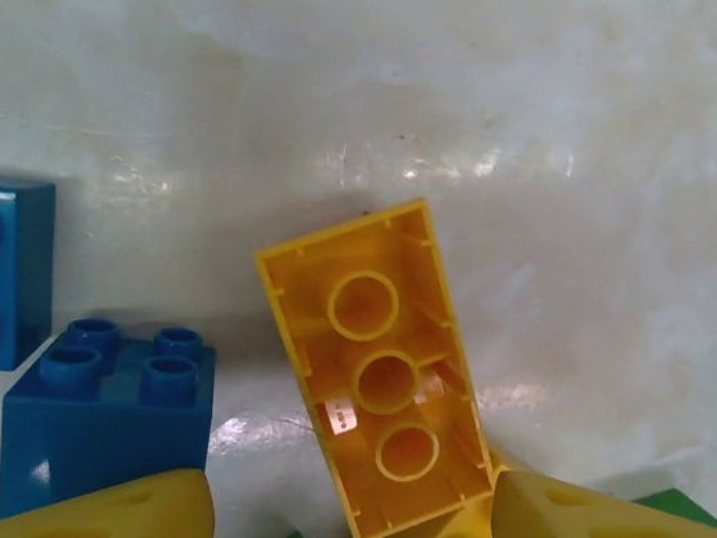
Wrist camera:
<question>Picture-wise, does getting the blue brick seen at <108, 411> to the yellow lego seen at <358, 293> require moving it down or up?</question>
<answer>up</answer>
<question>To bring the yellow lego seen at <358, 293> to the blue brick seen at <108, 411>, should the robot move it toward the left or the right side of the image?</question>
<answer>left</answer>
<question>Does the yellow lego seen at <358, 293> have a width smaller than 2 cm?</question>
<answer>no</answer>
